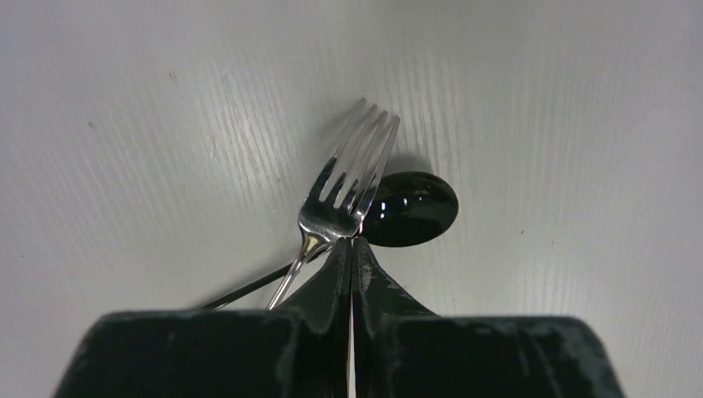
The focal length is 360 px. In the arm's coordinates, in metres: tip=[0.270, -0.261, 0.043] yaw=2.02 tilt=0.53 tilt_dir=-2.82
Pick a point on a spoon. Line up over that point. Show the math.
Spoon: pixel (414, 211)
Spot straight below the gripper: (348, 214)
Gap right in the image ≈ 0.028 m
Gap up in the image ≈ 0.010 m
Image right, in the arm's axes = (cos(yaw), sin(yaw)) = (cos(2.02), sin(2.02)) = (-0.434, 0.901)
Image up, in the arm's axes = (-sin(yaw), cos(yaw)) = (-0.901, -0.434)
Move = gap right · image right + gap up · image up = 0.028 · (-0.434, 0.901) + 0.010 · (-0.901, -0.434) = (-0.021, 0.021) m
Goal = tip + move = (0.270, -0.261) + (-0.021, 0.021) = (0.249, -0.240) m
Distance to move = √((-0.021)² + 0.021²) = 0.030 m
Lined up before the move (within 0.02 m)? 0.030 ≥ 0.02, so no
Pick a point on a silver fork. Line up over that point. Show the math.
Silver fork: pixel (330, 221)
Spot straight below the gripper: (348, 214)
Gap right in the image ≈ -0.009 m
Gap up in the image ≈ 0.009 m
Image right, in the arm's axes = (cos(yaw), sin(yaw)) = (cos(2.02), sin(2.02)) = (-0.434, 0.901)
Image up, in the arm's axes = (-sin(yaw), cos(yaw)) = (-0.901, -0.434)
Move = gap right · image right + gap up · image up = -0.009 · (-0.434, 0.901) + 0.009 · (-0.901, -0.434) = (-0.004, -0.012) m
Goal = tip + move = (0.270, -0.261) + (-0.004, -0.012) = (0.266, -0.273) m
Distance to move = √((-0.004)² + (-0.012)²) = 0.013 m
Lined up before the move (within 0.02 m)? 0.013 < 0.02, so yes
